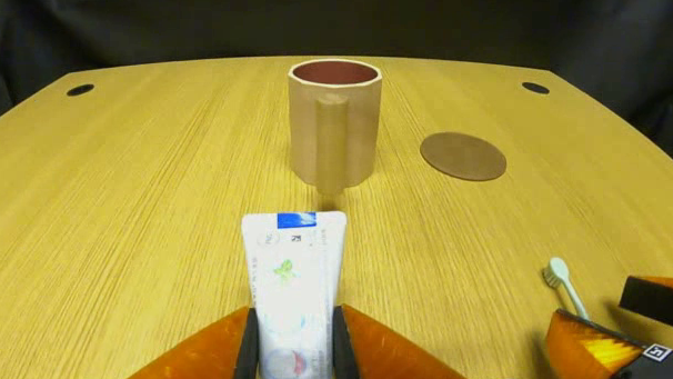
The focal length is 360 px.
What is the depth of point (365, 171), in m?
0.296
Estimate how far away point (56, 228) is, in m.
0.250
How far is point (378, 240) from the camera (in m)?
0.244
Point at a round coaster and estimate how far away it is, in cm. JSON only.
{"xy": [456, 152], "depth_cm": 33.2}
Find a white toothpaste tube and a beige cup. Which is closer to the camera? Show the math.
White toothpaste tube: at (293, 241), depth ~ 13.5 cm
Beige cup: at (332, 86), depth ~ 24.1 cm
Compare the depths: 13.5 < 24.1
Closer to the camera: white toothpaste tube
